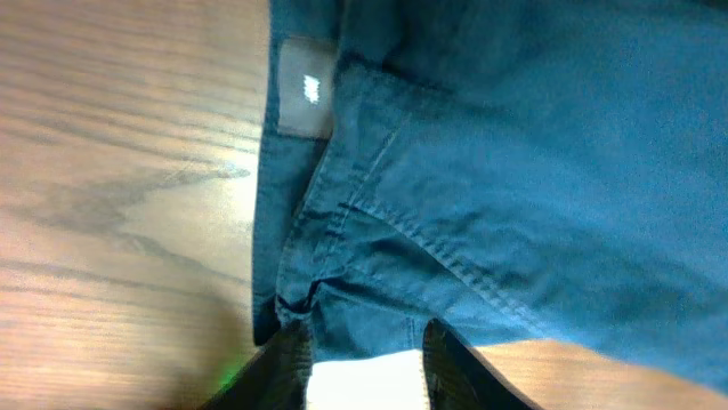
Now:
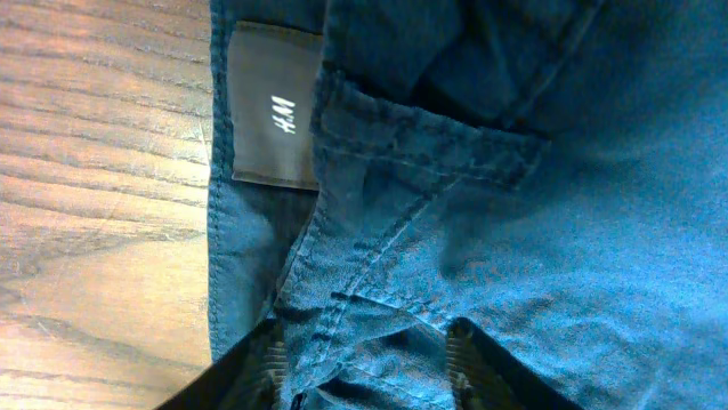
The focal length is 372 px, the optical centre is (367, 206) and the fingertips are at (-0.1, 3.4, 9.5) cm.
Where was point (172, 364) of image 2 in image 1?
[223, 277]
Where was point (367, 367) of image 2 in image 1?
[362, 266]
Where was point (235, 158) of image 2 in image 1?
[280, 118]
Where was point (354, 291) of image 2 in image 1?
[353, 203]
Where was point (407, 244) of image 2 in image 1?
[386, 166]
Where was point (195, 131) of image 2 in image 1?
[253, 101]
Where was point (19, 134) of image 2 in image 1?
[144, 102]
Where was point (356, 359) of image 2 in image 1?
[354, 261]
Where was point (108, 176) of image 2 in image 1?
[197, 131]
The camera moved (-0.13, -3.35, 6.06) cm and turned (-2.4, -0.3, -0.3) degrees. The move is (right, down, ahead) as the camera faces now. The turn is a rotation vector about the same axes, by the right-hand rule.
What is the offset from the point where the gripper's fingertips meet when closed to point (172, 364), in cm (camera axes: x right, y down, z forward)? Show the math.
In image 1: (223, 277)
Lens distortion: small
With the camera's turn undone = (223, 277) rotated by (2.4, 0.3, 0.3) degrees = (226, 260)
Parallax in y = 260 − 364 = -104 px
Pixels from centre = 260 − 206 = 54 px
Depth = (focal length × move down − pixels from centre × move ahead) / parallax = (372 × (-3.35) − 54 × 6.06) / (-104) = (-1246.2 − 327.24) / (-104) = -1573.44 / (-104) = 15.1 cm
Right of the camera ≈ -8.0 cm
Down from the camera ≈ 6.6 cm
From the fingertips = (right, down, depth) − fingertips = (-8.0, 6.6, 15.1) − (-0.1, 3.4, 9.5) = (-7.9, 3.2, 5.6) cm
Would closing now pinch that exact spot? no
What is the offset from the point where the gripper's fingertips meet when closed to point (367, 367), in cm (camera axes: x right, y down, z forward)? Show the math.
In image 1: (362, 266)
Lens distortion: small
With the camera's turn undone = (362, 266) rotated by (2.4, 0.3, 0.3) degrees = (364, 250)
Parallax in y = 250 − 367 = -117 px
Pixels from centre = 250 − 206 = 44 px
Depth = (focal length × move down − pixels from centre × move ahead) / parallax = (372 × (-3.35) − 44 × 6.06) / (-117) = (-1246.2 − 266.64) / (-117) = -1512.84 / (-117) = 12.9 cm
Right of the camera = (x − centre x) × depth / focal length = (367 − 367) × 12.9 / 372 = 0.0 cm
Down from the camera = (y − centre y) × depth / focal length = (367 − 206) × 12.9 / 372 = 5.6 cm
From the fingertips = (right, down, depth) − fingertips = (0.0, 5.6, 12.9) − (-0.1, 3.4, 9.5) = (0.1, 2.2, 3.4) cm
Would closing now pinch that exact spot? no
